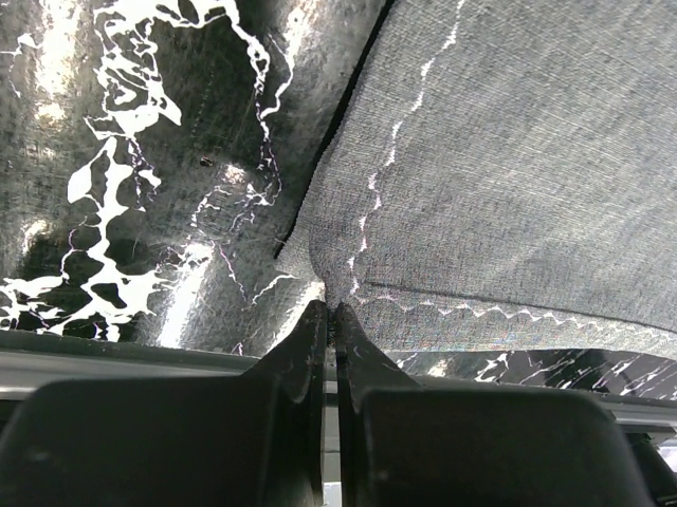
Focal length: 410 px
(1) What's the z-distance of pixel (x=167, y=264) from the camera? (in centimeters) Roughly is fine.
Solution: 17 centimeters
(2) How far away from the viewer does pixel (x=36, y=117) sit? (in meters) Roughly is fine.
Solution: 0.12 meters
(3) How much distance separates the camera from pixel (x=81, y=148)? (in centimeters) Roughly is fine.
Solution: 13 centimeters
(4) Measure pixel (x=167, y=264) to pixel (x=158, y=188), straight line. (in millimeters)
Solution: 37 millimeters
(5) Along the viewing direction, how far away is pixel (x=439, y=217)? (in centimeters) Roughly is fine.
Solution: 19 centimeters
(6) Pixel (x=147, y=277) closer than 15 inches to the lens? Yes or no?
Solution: yes
